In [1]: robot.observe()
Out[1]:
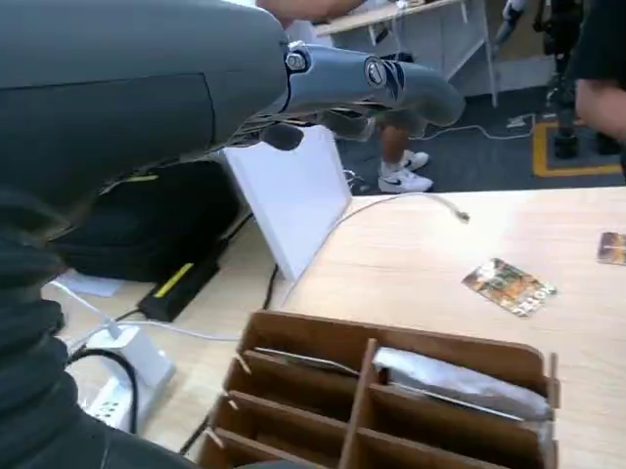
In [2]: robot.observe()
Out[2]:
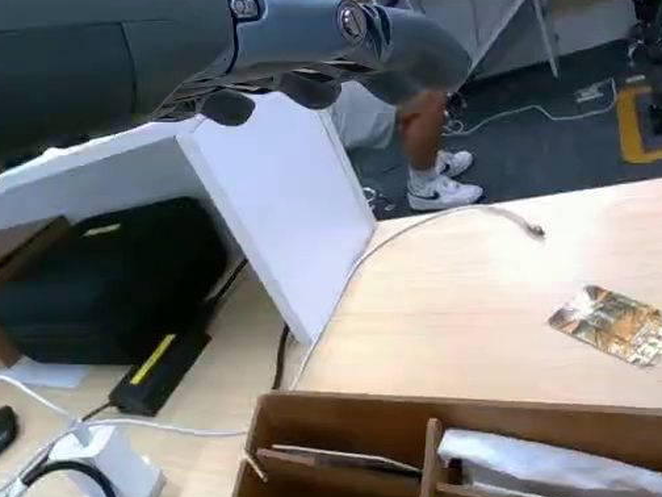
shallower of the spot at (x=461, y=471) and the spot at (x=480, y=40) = spot at (x=461, y=471)
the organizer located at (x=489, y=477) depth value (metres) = 0.220
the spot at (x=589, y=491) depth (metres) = 0.200
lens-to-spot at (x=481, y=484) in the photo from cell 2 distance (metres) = 0.223
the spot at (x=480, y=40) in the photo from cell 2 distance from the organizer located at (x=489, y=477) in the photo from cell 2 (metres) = 2.417
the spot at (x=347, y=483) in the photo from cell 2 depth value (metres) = 0.253
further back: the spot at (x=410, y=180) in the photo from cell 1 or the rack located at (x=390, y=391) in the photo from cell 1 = spot at (x=410, y=180) in the photo from cell 1
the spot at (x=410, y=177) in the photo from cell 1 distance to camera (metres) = 1.796
